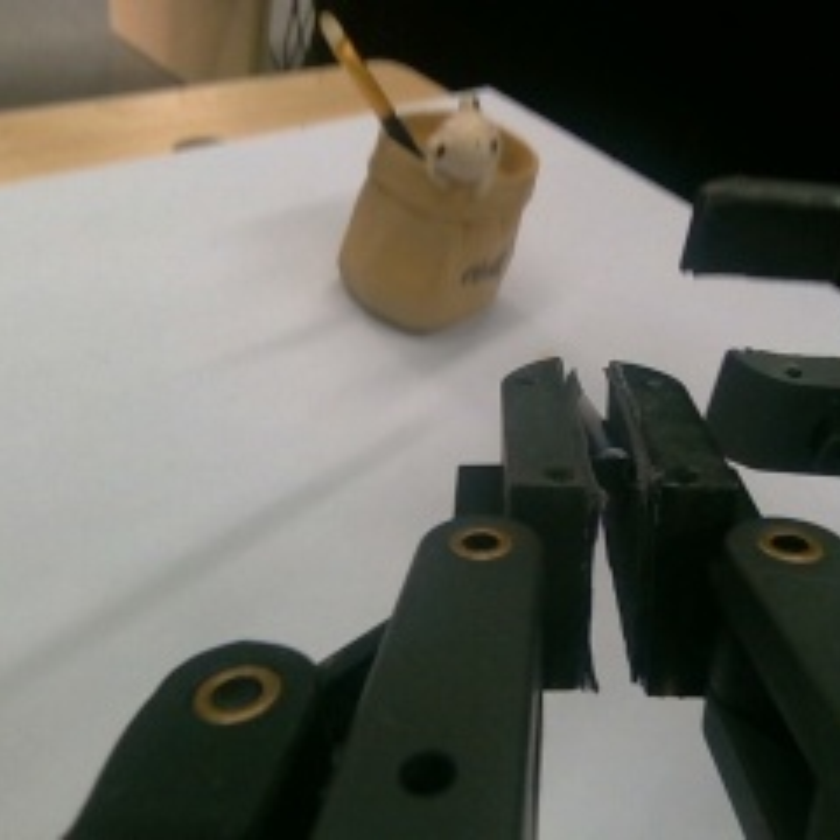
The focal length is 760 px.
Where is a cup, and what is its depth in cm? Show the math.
Pixel: (432, 232)
Edge pixels: (357, 196), (513, 248)
Size in the image = √((513 - 357)² + (248 - 196)²) = 164 px
Physical size ≈ 7.4 cm
Depth = focal length × physical size / size in the image = 760 × 7.4 / 164 = 34.3 cm
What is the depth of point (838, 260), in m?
0.18
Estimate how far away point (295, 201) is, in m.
0.41
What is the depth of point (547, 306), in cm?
40.6
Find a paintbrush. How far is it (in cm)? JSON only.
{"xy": [337, 43], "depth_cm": 28.1}
